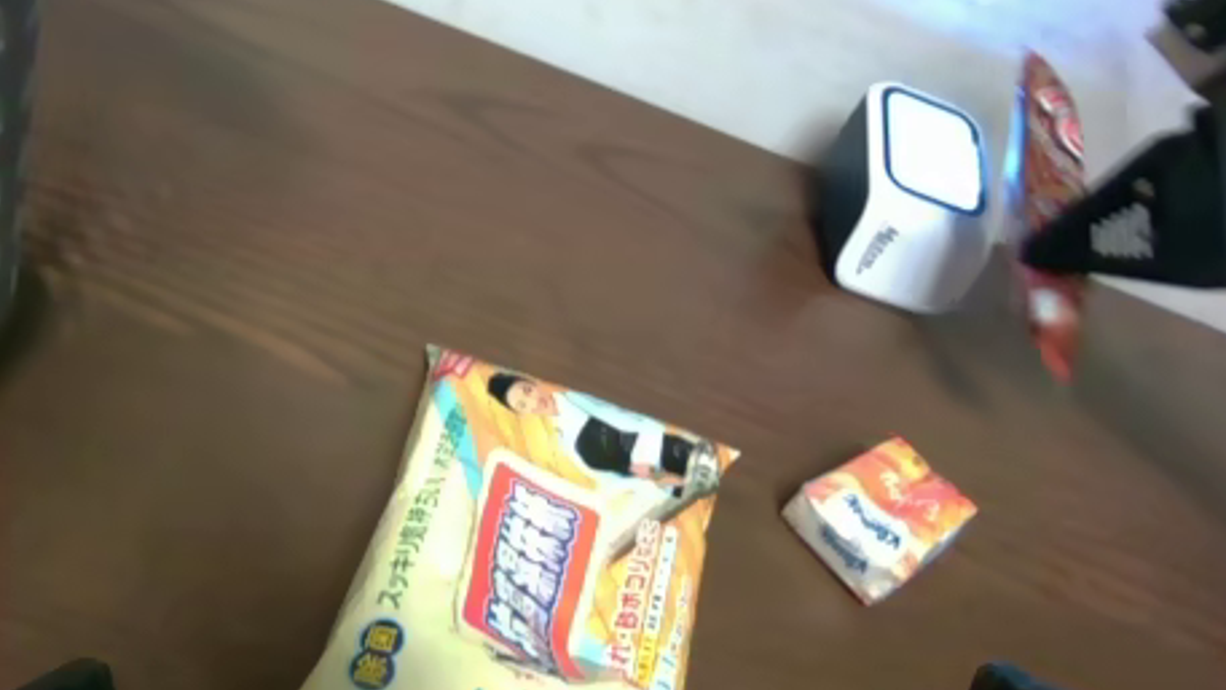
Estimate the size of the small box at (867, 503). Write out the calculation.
Actual span ≈ 5.1 cm
Endpoints: (835, 471), (926, 562)
Span in pixels = √((926 − 835)² + (562 − 471)²) = 129 px
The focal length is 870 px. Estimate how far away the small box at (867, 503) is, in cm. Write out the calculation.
Depth = focal length × actual span ÷ span in pixels = 870 × 5.1 ÷ 129 = 34.4 cm
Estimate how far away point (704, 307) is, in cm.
46.7
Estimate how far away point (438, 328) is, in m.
0.38
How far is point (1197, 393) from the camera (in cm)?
61.6
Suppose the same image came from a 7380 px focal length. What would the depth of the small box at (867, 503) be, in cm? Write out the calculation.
Depth = focal length × actual span ÷ span in pixels = 7380 × 5.1 ÷ 129 = 291.8 cm
